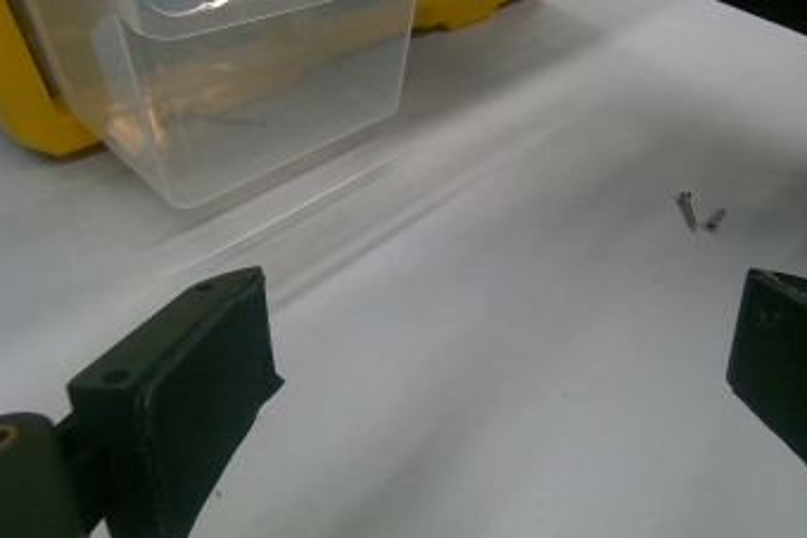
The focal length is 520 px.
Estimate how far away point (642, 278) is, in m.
0.232
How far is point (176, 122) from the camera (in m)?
0.162
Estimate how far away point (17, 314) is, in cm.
17.1
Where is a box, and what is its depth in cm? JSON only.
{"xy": [217, 88], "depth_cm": 16.6}
